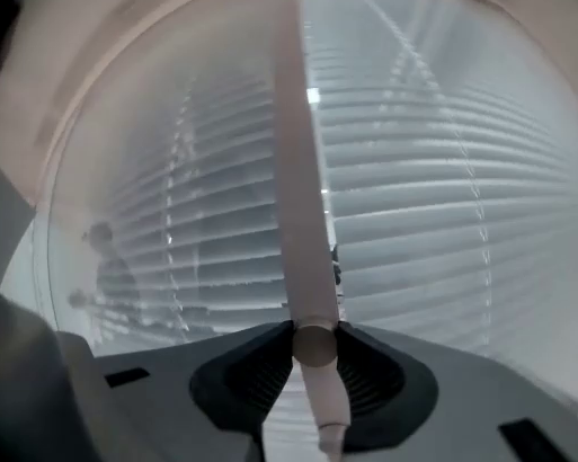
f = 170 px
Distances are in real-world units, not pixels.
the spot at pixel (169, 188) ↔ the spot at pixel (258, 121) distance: 12.3 cm
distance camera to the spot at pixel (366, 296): 12.0 cm
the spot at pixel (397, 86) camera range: 13.1 cm
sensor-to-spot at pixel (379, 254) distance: 12.1 cm
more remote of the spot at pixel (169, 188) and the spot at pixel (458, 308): the spot at pixel (169, 188)
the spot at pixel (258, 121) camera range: 16.0 cm
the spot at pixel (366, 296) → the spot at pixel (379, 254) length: 3.6 cm
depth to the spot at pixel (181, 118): 19.1 cm
